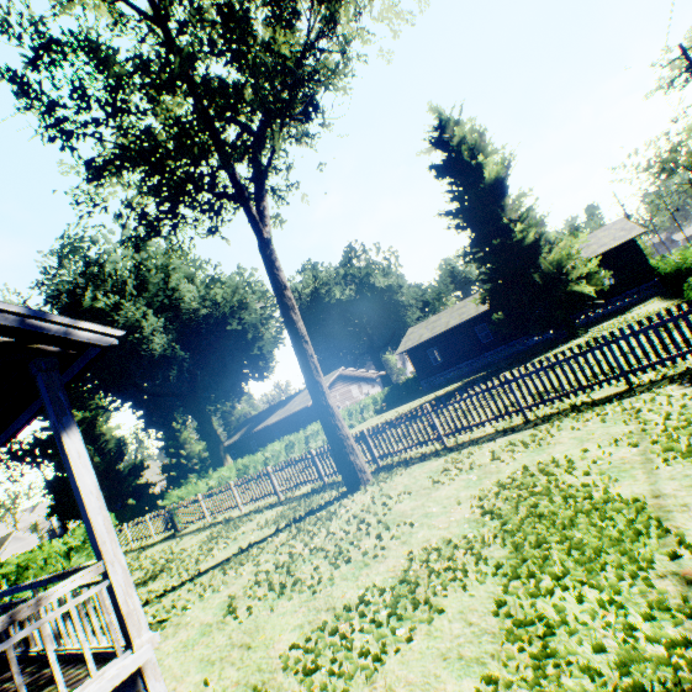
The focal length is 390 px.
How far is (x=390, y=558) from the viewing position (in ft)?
20.6

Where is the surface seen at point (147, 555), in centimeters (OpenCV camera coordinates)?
(-859, 905, 1686)

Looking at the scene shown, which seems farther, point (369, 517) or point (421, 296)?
point (421, 296)

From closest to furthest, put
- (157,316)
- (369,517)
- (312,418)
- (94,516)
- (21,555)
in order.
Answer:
(94,516) < (369,517) < (21,555) < (157,316) < (312,418)

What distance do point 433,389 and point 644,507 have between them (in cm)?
3351

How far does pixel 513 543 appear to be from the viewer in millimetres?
4952

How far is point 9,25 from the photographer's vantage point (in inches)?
302

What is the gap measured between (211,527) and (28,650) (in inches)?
447

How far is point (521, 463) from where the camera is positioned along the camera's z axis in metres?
7.84

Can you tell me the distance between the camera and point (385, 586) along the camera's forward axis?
5475 mm

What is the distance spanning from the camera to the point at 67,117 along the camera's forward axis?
334 inches

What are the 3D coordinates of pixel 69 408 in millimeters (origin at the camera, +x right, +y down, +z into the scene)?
(-3279, 746, 4607)

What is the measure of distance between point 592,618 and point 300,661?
10.6ft

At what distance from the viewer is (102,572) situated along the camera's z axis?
4310 millimetres

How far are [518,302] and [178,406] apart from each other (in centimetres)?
3610

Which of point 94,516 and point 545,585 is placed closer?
point 545,585

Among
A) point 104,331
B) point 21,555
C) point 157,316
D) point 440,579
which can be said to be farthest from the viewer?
point 157,316

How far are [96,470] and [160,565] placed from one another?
43796 mm

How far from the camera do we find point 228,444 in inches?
1863

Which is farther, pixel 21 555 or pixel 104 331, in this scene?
pixel 21 555

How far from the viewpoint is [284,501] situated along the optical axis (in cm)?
1519

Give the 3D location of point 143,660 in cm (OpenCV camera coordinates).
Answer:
(-210, 326, 405)

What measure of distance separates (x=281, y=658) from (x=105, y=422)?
56.9 metres
